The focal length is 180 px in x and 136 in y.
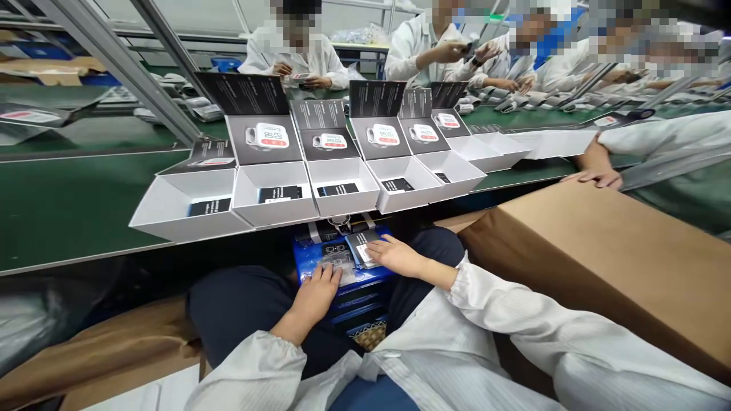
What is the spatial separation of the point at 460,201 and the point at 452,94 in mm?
448

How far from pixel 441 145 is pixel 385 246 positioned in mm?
347

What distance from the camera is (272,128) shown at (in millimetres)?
343

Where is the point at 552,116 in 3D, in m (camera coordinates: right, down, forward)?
(1.094, -0.686, 1.068)

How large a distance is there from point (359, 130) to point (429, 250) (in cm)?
39.2

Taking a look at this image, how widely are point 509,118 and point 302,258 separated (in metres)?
1.39

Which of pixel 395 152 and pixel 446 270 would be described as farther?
pixel 395 152

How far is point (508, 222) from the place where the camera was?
0.37 m

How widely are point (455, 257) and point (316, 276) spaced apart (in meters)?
0.32

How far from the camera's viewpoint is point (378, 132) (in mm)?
389

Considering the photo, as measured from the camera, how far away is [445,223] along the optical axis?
615mm

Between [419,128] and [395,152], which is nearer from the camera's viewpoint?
[395,152]

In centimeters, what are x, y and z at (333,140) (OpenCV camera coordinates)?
(-8.5, -18.3, 39.8)

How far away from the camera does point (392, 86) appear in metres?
0.35

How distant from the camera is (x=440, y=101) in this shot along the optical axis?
48.8 centimetres

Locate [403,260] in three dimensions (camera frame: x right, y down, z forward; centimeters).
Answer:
(6.5, 15.4, 35.8)

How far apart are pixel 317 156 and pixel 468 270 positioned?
0.40 metres

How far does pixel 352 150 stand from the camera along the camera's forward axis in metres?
0.39

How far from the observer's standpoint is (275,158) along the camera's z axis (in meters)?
0.34

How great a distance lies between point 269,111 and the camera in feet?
1.10
